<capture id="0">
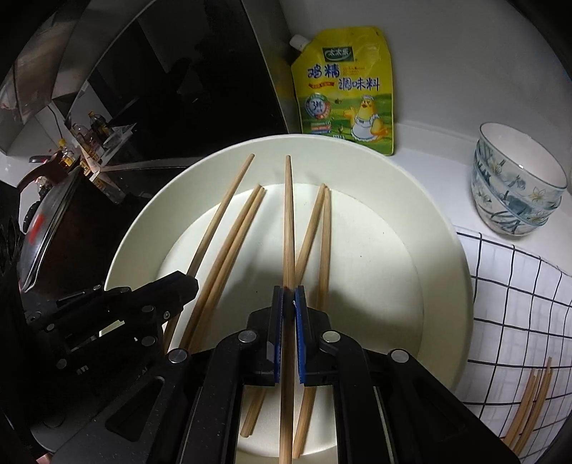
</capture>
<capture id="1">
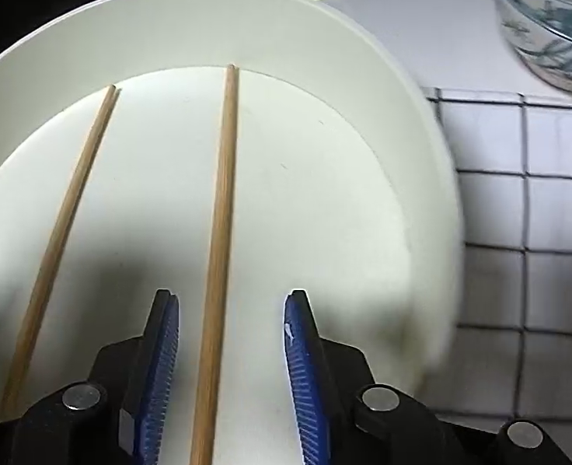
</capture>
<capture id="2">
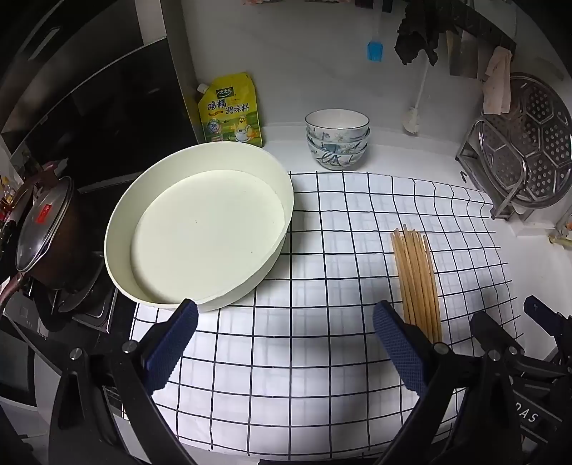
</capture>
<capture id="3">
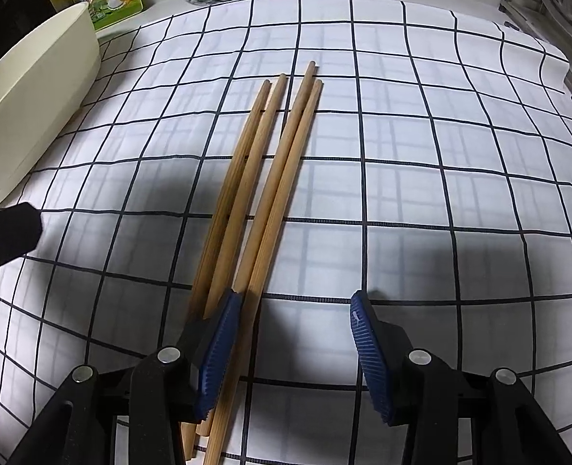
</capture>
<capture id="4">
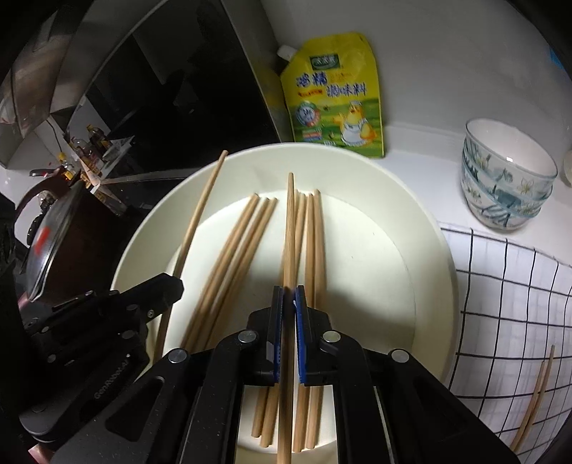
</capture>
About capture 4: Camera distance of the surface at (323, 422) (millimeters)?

About 121 millimetres

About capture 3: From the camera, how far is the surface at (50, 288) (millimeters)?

About 147 millimetres

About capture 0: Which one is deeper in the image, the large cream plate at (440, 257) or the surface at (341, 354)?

The large cream plate at (440, 257)

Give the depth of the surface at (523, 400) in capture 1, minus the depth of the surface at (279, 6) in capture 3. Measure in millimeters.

-38 millimetres

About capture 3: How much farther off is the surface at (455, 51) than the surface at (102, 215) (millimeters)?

About 30 millimetres

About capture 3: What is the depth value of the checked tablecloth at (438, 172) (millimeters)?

About 152 millimetres

